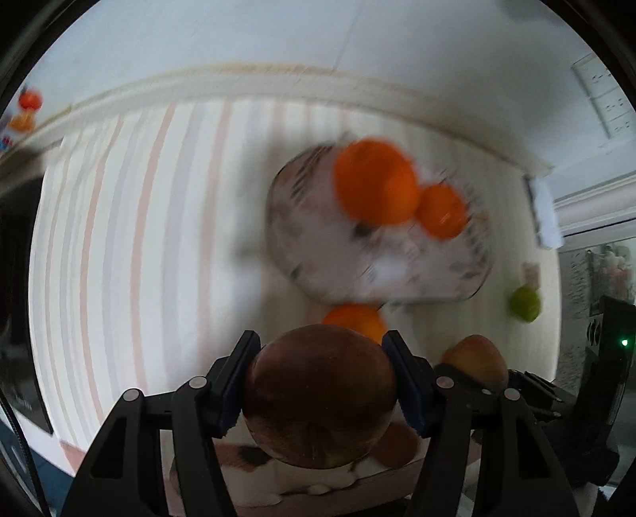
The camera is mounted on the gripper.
Is it more than 100 millimeters from the camera to the surface at (324,82)? Yes or no?
Yes.
Between the surface at (149,223) and the surface at (324,82), how far is it?
248 millimeters.
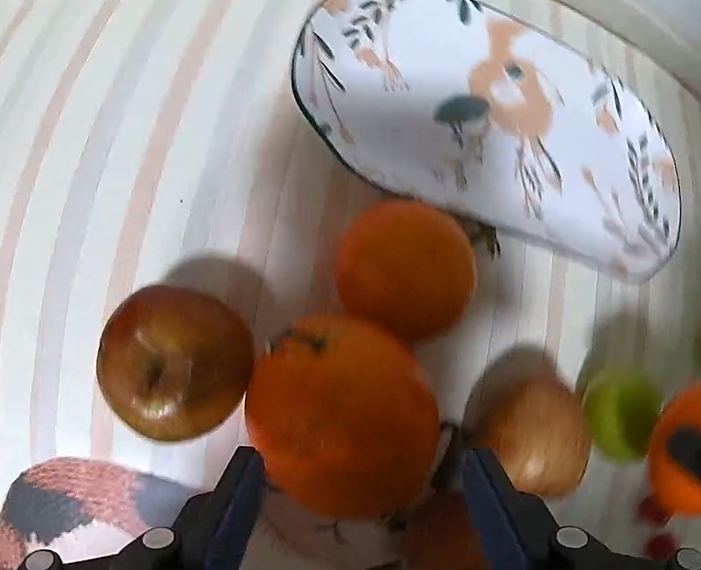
Is it more than 100 millimeters from the camera to the surface at (418,394)? Yes or no?
Yes.
Between the surface at (403,395) and the surface at (181,328), how far is it?
81 millimeters.
